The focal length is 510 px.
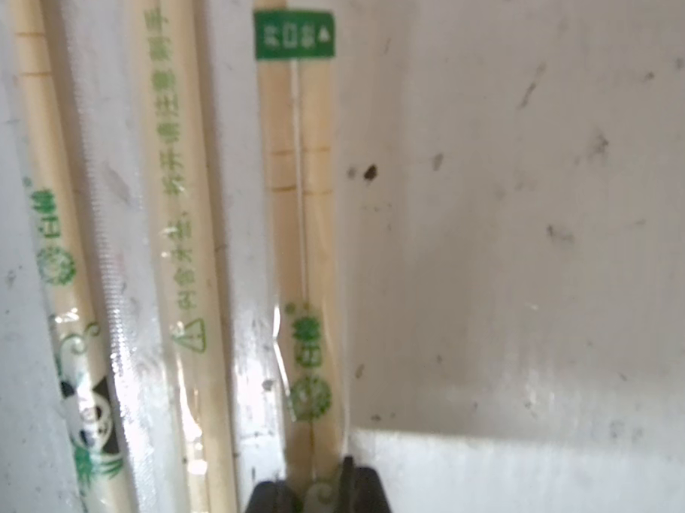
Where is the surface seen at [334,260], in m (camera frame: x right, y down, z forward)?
(-0.002, 0.000, 0.096)

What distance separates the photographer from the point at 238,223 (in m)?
0.096

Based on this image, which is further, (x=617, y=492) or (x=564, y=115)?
(x=617, y=492)

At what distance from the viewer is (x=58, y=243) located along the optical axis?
0.093m

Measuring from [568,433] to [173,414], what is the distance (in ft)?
0.267

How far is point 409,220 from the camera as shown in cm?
9.5

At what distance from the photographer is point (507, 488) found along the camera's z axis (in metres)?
0.113

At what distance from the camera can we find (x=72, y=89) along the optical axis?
8.7 cm

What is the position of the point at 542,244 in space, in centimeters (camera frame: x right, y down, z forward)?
(3.6, -0.2, 9.6)

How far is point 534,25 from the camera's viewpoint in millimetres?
84

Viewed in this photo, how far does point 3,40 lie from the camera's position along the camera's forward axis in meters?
0.085

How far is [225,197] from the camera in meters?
0.094

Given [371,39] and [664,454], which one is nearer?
[371,39]

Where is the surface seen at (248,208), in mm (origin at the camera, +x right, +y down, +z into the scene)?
(-18, -9, 95)

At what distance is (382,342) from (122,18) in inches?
2.94

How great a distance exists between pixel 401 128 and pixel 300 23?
24 millimetres

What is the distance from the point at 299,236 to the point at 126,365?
0.157ft

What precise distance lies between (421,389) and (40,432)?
0.283ft

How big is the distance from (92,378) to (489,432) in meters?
0.082

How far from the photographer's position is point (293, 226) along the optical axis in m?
0.092
